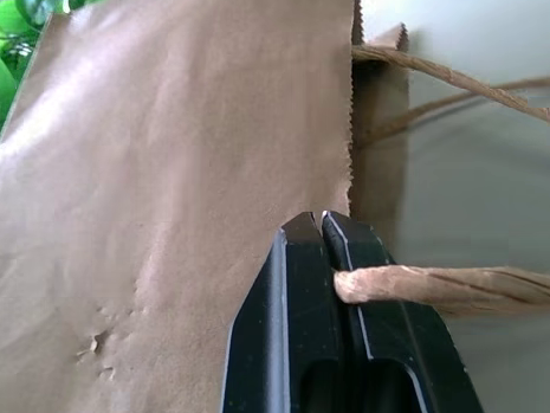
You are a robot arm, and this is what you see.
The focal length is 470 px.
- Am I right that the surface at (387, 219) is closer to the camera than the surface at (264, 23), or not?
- yes
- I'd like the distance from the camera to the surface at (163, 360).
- about 0.108 m
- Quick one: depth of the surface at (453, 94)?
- about 0.140 m
